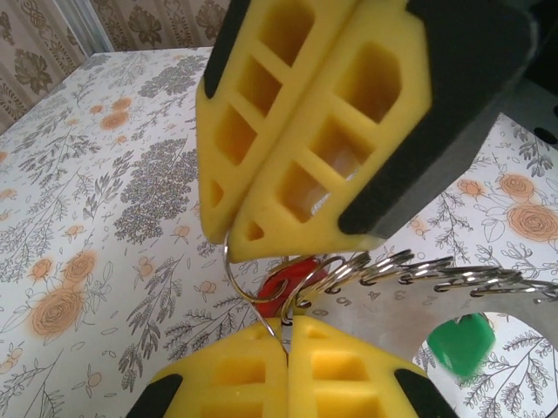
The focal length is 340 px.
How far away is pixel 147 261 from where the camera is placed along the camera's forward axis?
0.302m

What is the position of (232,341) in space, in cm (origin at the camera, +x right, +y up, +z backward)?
(-1.1, -3.0, -7.6)

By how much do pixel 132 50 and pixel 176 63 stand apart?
193mm

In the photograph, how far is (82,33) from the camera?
642mm

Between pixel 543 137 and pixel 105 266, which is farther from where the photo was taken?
pixel 105 266

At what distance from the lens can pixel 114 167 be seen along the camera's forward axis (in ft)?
1.309

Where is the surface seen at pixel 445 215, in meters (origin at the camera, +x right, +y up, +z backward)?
(0.141, -0.005, -0.290)

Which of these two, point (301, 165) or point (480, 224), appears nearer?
point (301, 165)

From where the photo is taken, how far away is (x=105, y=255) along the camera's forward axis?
0.314 m

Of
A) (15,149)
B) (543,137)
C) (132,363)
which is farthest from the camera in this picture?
(15,149)

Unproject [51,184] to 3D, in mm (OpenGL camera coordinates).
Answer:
(-271, 30, -396)

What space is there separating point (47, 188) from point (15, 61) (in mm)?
303

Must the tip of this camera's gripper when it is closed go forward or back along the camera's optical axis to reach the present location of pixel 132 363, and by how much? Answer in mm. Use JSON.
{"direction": "forward", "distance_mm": 151}

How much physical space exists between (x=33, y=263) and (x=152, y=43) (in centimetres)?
51.2

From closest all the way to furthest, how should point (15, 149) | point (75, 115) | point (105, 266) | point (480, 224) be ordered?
point (480, 224) < point (105, 266) < point (15, 149) < point (75, 115)

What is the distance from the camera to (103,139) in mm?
442

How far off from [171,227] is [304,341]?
0.274 m

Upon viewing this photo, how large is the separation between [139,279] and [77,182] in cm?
17.6

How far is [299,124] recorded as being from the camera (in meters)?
0.062

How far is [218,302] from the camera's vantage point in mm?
267

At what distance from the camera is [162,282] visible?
0.937 feet

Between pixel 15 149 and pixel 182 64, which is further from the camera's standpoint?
pixel 182 64

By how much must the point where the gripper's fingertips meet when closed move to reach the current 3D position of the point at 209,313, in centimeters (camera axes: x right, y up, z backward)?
(-5.8, -4.6, -16.8)

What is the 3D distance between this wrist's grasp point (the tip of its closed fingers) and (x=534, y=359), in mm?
204

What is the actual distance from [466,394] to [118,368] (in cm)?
23.4

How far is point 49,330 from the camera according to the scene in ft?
0.888

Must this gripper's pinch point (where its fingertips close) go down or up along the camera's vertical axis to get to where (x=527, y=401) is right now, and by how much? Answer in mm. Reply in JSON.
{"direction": "down", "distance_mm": 78}
